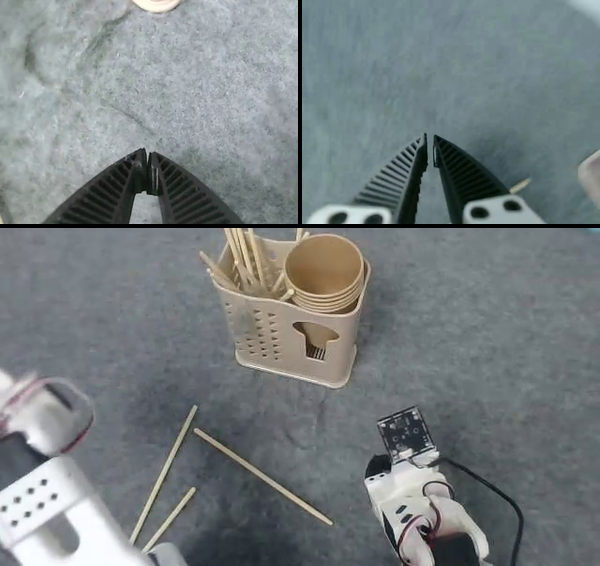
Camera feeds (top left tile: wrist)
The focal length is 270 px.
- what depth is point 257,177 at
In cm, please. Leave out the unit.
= 15.8
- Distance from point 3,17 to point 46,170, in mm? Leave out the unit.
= 107
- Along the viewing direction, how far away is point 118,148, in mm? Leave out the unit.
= 161
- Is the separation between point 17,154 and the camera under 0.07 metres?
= No.
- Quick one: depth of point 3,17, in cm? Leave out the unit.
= 18.8
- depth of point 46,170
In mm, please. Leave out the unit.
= 157
